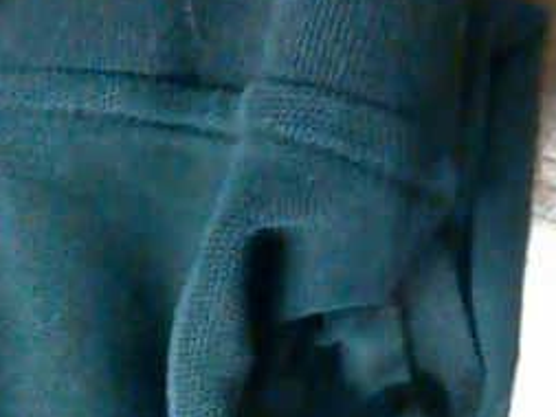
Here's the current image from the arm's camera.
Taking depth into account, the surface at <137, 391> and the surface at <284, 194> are 48 millimetres apart.
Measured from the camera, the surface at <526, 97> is 118 millimetres away.
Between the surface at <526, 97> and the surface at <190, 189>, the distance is 59 millimetres.
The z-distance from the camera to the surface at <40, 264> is 127 millimetres.
